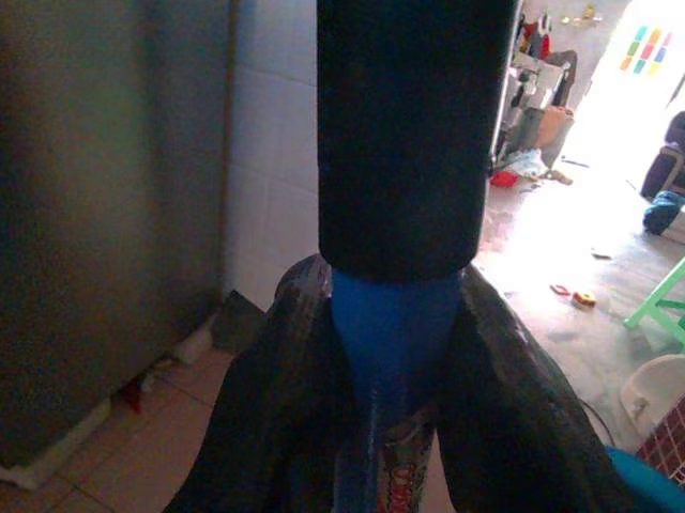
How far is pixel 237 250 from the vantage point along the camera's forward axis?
1183 millimetres

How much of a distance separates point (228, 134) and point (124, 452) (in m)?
0.725

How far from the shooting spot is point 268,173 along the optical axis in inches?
41.26

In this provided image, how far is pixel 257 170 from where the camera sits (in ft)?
3.464

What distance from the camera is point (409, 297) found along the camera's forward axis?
2.42 inches

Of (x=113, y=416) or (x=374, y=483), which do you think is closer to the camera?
(x=374, y=483)

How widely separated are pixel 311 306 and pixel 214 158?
0.976 m

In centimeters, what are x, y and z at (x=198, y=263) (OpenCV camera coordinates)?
(-34.0, 3.2, 104.4)

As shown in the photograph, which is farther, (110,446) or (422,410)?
(110,446)

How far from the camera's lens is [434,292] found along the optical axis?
0.206 feet

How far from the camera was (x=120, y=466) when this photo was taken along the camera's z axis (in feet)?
2.824

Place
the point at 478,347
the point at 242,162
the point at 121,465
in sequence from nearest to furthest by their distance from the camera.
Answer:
the point at 478,347 < the point at 121,465 < the point at 242,162

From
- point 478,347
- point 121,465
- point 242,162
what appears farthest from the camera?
point 242,162

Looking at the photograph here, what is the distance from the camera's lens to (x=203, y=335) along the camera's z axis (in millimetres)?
1134

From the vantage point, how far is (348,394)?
2.79 inches

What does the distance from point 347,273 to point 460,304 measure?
0.021 meters

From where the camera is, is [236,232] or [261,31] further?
[236,232]

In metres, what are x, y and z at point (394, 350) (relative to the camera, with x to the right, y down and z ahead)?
(0.008, 0.015, 0.066)

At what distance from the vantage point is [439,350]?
0.227 feet

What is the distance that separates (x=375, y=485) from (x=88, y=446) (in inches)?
39.80

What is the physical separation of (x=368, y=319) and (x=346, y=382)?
0.042 feet

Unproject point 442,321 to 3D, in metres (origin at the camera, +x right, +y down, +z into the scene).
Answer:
(0.015, 0.011, 0.066)
